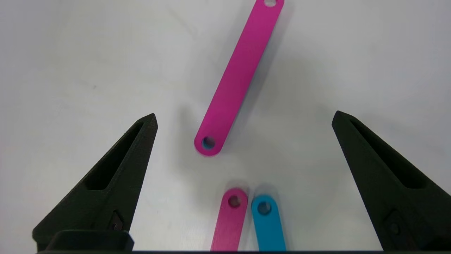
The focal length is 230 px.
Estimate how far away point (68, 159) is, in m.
0.17
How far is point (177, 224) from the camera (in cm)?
16.2
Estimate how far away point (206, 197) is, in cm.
16.4
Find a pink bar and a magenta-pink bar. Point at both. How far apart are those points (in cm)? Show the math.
Pink bar: pixel (232, 214), depth ≈ 15.6 cm
Magenta-pink bar: pixel (229, 95), depth ≈ 15.8 cm
Difference across the image ≈ 8.1 cm
Depth difference = 15.8 - 15.6 = 0.2 cm
Total distance = √(difference across the image² + depth difference²) = √(8.1² + 0.2²) = 8.1 cm
